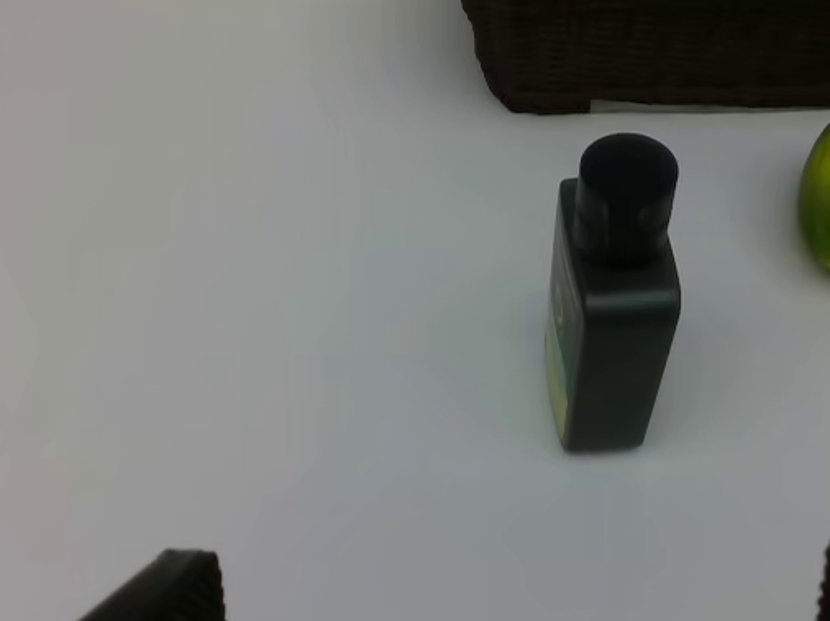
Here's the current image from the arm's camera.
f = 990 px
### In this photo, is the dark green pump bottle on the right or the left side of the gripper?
right

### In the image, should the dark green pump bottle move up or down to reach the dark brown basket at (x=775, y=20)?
up

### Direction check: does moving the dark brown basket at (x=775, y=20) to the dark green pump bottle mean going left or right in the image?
left

